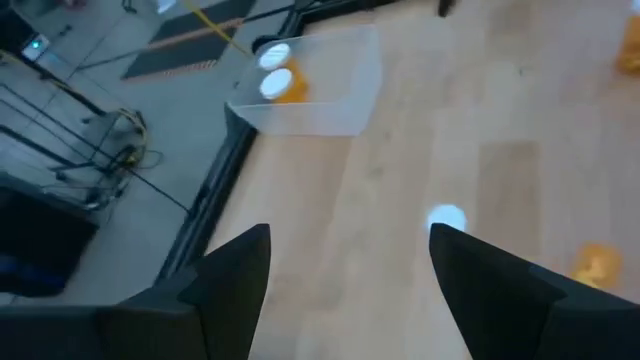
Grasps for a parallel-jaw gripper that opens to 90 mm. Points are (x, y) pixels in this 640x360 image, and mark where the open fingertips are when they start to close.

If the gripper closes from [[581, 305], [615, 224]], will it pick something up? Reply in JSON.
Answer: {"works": true}

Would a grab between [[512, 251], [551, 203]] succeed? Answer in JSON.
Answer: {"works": false, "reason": "misses"}

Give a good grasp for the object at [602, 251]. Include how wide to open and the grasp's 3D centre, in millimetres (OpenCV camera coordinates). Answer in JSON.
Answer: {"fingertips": [[576, 292], [617, 236]], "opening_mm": 52, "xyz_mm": [195, 57, 227]}

